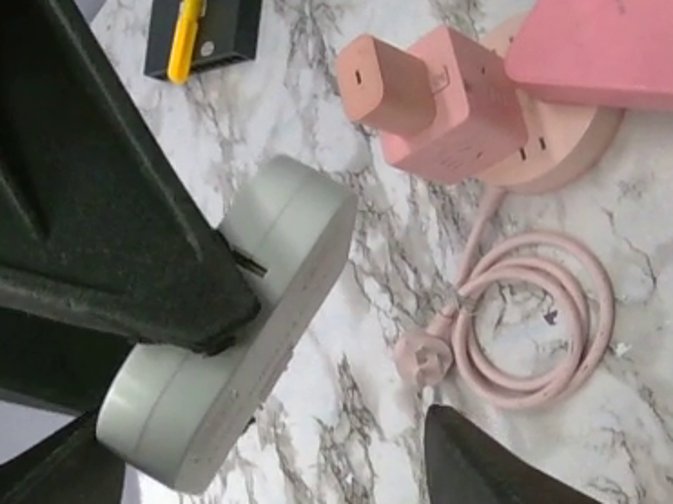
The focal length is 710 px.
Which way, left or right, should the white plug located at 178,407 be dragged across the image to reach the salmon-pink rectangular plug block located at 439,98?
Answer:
right
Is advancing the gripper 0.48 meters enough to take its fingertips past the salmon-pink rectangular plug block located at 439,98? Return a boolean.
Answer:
true
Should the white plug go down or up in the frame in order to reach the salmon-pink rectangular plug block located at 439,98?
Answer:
up
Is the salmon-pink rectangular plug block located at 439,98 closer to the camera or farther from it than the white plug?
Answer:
farther
